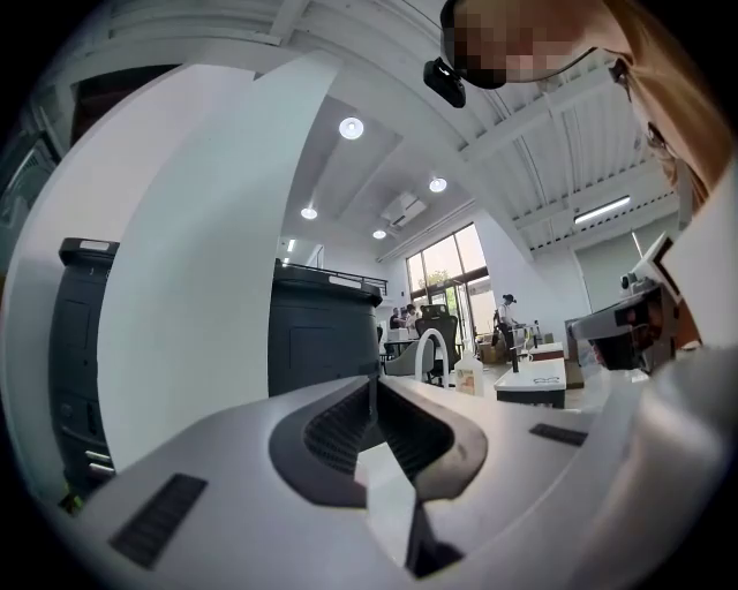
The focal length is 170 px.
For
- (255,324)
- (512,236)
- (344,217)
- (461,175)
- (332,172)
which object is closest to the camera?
(255,324)

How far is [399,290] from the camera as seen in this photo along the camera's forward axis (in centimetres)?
679.0

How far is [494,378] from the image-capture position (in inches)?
100.30

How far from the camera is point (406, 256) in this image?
681.2 centimetres

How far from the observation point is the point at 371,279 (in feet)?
22.73

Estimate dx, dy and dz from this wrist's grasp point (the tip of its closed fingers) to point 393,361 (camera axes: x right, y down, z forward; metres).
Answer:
(0.169, 0.477, 1.194)

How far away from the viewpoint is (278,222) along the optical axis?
210mm

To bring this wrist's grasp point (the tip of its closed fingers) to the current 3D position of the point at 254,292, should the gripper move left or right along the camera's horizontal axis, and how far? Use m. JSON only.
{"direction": "left", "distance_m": 0.140}

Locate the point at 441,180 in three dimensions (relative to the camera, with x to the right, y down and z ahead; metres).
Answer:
(1.911, -3.105, 4.095)

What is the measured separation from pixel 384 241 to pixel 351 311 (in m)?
6.75

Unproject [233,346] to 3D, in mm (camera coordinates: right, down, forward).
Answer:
(-142, 55, 149)

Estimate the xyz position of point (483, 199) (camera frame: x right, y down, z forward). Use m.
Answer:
(1.387, -1.158, 1.780)

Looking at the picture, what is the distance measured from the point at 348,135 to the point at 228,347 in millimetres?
4280

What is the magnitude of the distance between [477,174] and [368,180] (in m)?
3.59

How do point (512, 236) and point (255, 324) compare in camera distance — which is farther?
point (512, 236)

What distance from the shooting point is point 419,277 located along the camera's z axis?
20.828ft

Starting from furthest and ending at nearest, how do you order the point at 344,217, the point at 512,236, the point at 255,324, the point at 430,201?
the point at 344,217
the point at 430,201
the point at 512,236
the point at 255,324

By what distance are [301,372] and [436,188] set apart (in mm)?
5437

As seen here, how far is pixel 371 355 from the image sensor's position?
2.169ft

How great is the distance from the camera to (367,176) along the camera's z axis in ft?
14.42

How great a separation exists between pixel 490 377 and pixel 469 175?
10.562 feet

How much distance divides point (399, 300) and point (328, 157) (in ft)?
17.39

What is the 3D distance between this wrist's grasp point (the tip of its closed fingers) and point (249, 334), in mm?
147

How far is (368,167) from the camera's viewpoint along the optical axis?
412.0 centimetres

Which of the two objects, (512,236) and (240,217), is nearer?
(240,217)

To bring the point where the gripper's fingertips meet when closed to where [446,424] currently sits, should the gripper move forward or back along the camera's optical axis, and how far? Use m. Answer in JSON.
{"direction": "back", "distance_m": 0.061}
